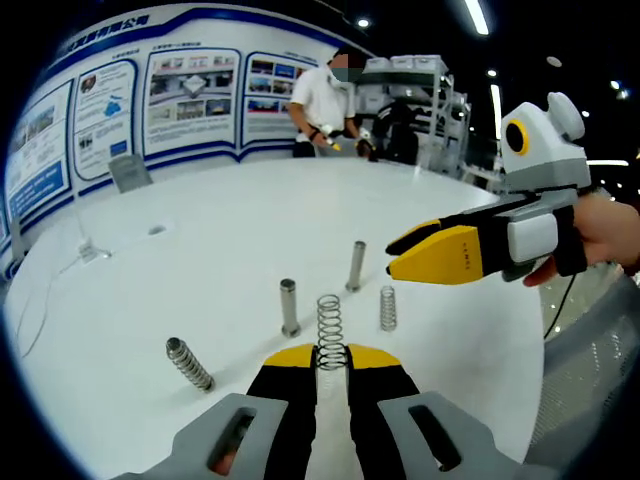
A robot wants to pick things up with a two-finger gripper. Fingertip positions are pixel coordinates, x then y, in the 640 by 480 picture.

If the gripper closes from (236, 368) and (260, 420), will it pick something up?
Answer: No

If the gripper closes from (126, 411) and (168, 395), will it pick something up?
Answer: No

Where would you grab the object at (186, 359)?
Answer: [[166, 379], [214, 355]]

